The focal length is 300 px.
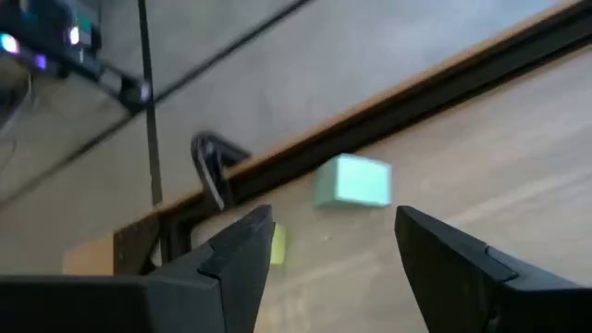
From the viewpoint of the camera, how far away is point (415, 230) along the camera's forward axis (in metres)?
0.088

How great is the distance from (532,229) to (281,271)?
0.531 ft

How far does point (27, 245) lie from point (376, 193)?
8.514ft

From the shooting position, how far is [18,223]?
2103 millimetres

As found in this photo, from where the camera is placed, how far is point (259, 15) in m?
1.634

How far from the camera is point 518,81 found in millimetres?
193

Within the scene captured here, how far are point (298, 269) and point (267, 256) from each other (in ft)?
0.430

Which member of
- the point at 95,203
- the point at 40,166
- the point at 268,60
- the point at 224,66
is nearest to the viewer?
the point at 268,60

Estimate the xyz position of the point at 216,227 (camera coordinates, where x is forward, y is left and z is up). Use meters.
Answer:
(0.265, 0.072, -0.050)

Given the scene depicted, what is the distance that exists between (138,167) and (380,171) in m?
1.771

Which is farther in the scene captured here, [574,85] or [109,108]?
[109,108]

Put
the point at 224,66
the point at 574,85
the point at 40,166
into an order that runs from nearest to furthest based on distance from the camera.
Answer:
the point at 574,85
the point at 224,66
the point at 40,166

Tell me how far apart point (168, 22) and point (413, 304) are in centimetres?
236.4

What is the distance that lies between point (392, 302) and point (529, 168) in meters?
0.115

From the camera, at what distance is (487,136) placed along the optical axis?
0.192m

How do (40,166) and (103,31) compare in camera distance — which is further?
(103,31)

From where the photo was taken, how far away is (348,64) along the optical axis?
48.75 inches

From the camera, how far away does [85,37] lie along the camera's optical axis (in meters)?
2.335

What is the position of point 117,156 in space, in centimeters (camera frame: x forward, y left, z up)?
(182.1, 111.1, 8.1)

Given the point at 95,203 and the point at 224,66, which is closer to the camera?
the point at 224,66

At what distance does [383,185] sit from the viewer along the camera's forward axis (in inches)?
8.08

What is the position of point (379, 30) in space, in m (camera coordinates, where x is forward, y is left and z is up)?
(1.125, -0.306, 0.525)

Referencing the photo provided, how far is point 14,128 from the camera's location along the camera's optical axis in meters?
2.601
